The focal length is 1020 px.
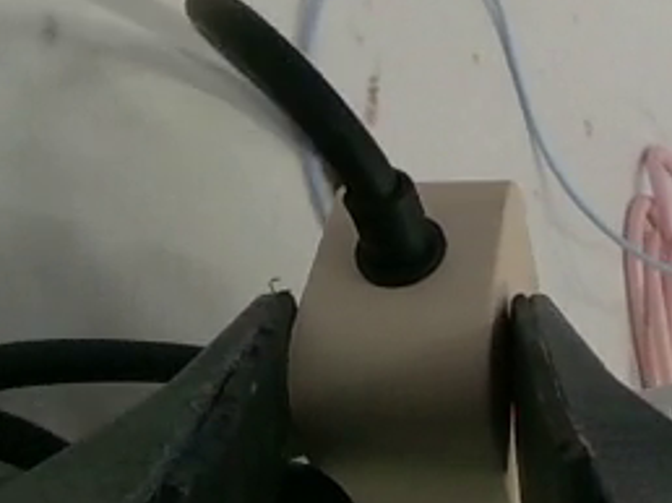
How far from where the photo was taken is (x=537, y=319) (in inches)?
5.18

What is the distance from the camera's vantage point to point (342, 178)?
133 millimetres

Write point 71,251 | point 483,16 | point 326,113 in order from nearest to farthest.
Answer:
1. point 326,113
2. point 71,251
3. point 483,16

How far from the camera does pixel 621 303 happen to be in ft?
1.377

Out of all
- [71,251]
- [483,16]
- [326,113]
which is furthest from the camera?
[483,16]

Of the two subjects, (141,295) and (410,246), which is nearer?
(410,246)

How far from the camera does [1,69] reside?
0.594 ft

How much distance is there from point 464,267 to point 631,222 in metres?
0.313

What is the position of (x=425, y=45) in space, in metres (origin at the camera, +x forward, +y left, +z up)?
(0.304, -0.027, 0.062)

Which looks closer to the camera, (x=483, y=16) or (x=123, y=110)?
(x=123, y=110)

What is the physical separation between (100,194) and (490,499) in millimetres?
97

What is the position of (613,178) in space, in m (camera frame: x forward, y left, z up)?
(0.428, -0.120, 0.031)

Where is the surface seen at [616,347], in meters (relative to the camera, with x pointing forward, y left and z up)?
(0.412, -0.115, -0.040)

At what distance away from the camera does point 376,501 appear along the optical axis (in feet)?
0.478

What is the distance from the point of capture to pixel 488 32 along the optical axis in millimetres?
339

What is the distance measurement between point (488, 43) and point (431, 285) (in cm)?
21.5

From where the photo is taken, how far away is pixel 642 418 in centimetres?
9.7

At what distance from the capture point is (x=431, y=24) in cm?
30.8

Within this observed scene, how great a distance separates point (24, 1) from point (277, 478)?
0.339ft

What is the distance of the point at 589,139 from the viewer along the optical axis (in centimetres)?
40.8

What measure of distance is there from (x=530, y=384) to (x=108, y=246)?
10.2 centimetres

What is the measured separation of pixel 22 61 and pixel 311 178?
85mm
